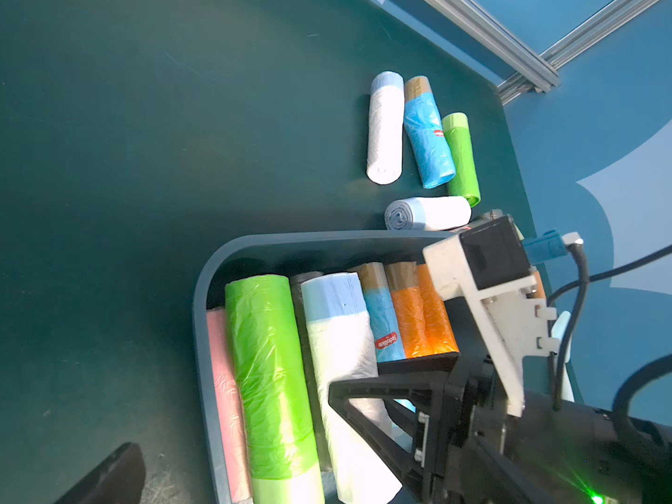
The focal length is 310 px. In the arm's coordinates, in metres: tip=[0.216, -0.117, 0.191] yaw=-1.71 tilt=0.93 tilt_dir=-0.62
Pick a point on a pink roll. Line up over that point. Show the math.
Pink roll: pixel (222, 366)
Spot straight below the gripper: (200, 415)
Gap right in the image ≈ 0.017 m
Gap up in the image ≈ 0.026 m
Image right, in the arm's axes = (cos(yaw), sin(yaw)) = (cos(-1.71), sin(-1.71)) = (-0.139, -0.990)
Image up, in the arm's axes = (-sin(yaw), cos(yaw)) = (0.990, -0.139)
Move = gap right × image right + gap up × image up = 0.017 × (-0.139, -0.990) + 0.026 × (0.990, -0.139) = (0.023, -0.020) m
Target = tip + move = (0.216, -0.117) + (0.023, -0.020) = (0.239, -0.137) m
Length of the move = √(0.023² + (-0.020)²) = 0.030 m
Lined up already (within 0.02 m)? 0.030 ≥ 0.02, so no
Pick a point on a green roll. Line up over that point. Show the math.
Green roll: pixel (287, 488)
Spot straight below the gripper: (200, 415)
Gap right in the image ≈ 0.051 m
Gap up in the image ≈ -0.039 m
Image right, in the arm's axes = (cos(yaw), sin(yaw)) = (cos(-1.71), sin(-1.71)) = (-0.139, -0.990)
Image up, in the arm's axes = (-sin(yaw), cos(yaw)) = (0.990, -0.139)
Move = gap right × image right + gap up × image up = 0.051 × (-0.139, -0.990) + (-0.039) × (0.990, -0.139) = (-0.046, -0.045) m
Target = tip + move = (0.216, -0.117) + (-0.046, -0.045) = (0.170, -0.162) m
Length of the move = √((-0.046)² + (-0.045)²) = 0.064 m
Lined up already (within 0.02 m)? 0.064 ≥ 0.02, so no
